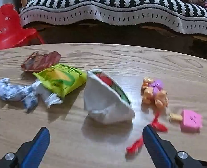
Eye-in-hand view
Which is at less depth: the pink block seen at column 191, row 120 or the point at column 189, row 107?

The pink block seen at column 191, row 120

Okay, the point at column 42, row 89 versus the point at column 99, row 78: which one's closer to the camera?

The point at column 99, row 78

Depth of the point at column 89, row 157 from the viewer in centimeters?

About 16.9 centimeters

